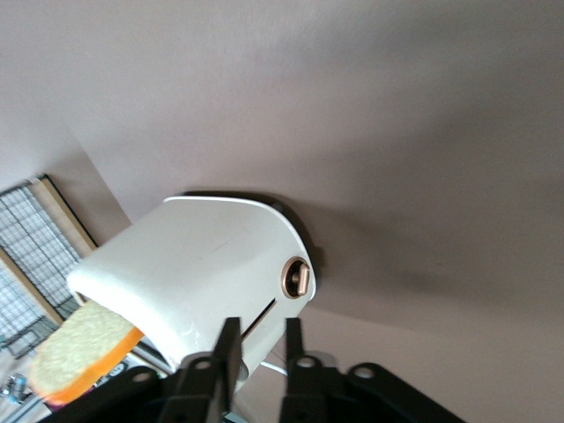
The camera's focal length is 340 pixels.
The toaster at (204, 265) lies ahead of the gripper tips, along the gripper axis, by 0.120 metres.
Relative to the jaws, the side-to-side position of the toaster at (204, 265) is 0.057 metres to the left.
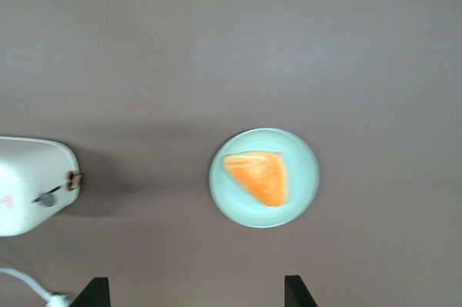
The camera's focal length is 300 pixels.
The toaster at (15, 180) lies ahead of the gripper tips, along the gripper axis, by 0.284 metres.
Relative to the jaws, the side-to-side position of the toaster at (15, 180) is 0.295 metres to the left.
